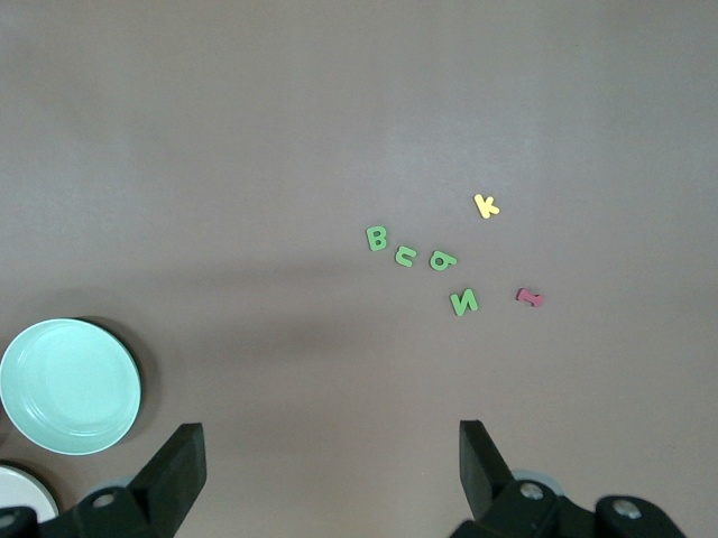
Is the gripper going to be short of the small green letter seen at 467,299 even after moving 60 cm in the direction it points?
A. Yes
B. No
B.
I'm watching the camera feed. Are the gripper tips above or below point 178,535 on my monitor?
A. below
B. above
B.
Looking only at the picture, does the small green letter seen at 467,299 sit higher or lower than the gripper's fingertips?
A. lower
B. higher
B.
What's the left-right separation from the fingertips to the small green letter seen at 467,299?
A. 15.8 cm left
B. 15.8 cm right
B.
